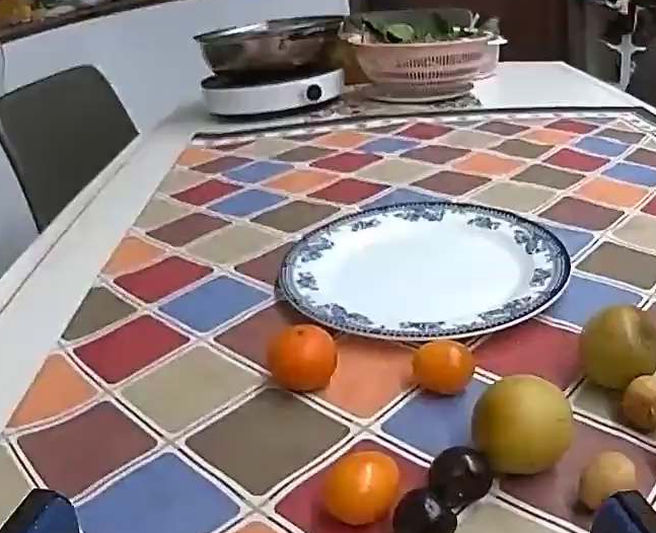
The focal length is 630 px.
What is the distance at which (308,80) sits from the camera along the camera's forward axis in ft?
3.158

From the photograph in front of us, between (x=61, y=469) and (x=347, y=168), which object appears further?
(x=347, y=168)

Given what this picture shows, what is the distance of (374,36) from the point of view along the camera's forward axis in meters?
1.073

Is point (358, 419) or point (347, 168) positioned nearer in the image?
point (358, 419)

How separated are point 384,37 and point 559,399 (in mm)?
923

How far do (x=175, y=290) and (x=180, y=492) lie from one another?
228 millimetres

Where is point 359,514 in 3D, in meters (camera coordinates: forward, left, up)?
(0.255, -0.014, -0.107)

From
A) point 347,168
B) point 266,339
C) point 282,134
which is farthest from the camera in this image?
point 282,134

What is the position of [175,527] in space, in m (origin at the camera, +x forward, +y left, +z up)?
(0.273, 0.073, -0.124)

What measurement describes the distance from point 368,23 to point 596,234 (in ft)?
2.357

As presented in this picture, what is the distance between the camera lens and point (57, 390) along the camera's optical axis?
38.2cm

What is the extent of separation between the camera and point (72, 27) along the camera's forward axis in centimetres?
177.8

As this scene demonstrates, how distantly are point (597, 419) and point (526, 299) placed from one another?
0.113m

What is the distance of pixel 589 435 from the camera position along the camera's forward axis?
29.7 cm

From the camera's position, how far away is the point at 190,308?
46.3cm

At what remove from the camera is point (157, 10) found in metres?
2.012

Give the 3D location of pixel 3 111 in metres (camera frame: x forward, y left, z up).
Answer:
(0.896, 0.524, 0.260)

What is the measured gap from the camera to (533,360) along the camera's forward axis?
36.1cm

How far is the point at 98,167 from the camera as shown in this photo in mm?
1072

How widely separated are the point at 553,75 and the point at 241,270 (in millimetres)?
954

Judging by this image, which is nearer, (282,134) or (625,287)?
(625,287)

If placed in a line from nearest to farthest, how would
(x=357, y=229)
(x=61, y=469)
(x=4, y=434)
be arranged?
(x=61, y=469) < (x=4, y=434) < (x=357, y=229)

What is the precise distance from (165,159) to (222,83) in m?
0.240
